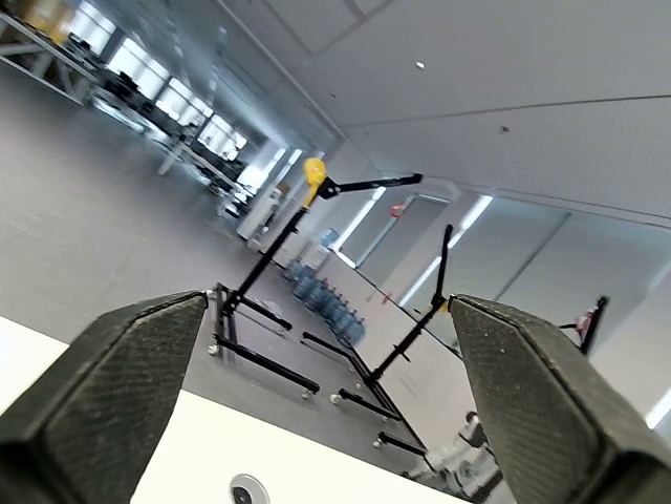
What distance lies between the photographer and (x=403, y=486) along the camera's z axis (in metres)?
0.60

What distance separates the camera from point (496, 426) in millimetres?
74

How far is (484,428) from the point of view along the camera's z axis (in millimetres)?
80

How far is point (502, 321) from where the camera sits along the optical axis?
2.84 inches

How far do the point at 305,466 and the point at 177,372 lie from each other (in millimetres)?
456

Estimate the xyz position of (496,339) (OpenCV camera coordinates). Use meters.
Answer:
(0.037, 0.015, 0.074)

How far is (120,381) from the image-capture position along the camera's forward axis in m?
0.06

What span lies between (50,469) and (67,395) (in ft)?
0.03

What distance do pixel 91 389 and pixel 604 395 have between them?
8.5cm

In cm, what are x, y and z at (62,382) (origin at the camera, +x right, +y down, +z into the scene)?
(-4.4, 1.7, 5.1)

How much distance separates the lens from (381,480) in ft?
1.87

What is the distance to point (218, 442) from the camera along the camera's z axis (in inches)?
15.48

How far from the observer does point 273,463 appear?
42.4 centimetres

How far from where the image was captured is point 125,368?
0.202 feet

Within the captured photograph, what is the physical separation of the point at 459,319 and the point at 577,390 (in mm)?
41

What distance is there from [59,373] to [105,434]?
0.01 metres

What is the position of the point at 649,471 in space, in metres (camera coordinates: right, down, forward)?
(0.043, 0.027, 0.043)
